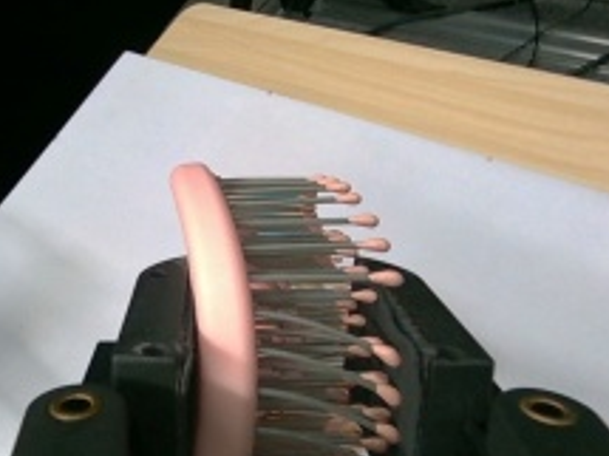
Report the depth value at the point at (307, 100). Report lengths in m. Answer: The camera is 0.562 m from the point at (307, 100).
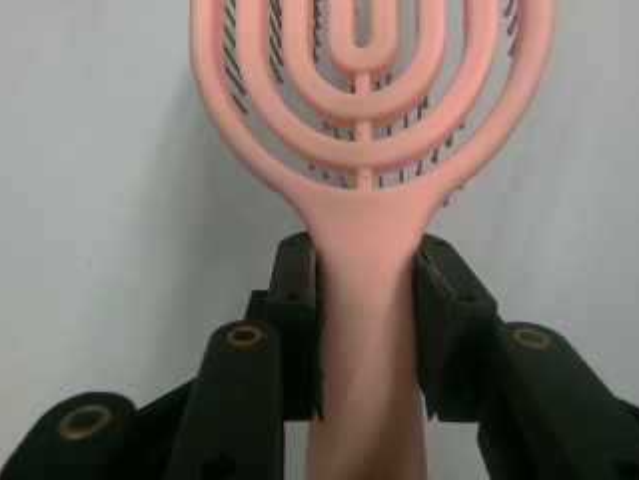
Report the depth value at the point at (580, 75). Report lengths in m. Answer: The camera is 0.158 m from the point at (580, 75).
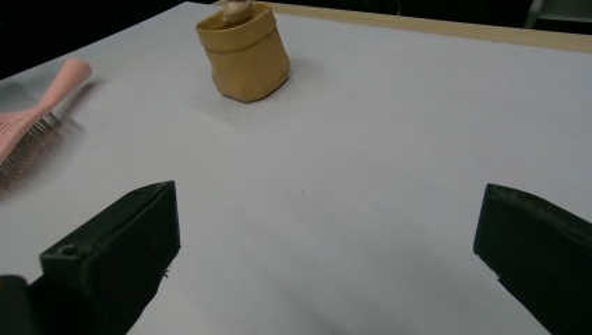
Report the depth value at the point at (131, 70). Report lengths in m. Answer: The camera is 0.432 m from the point at (131, 70).
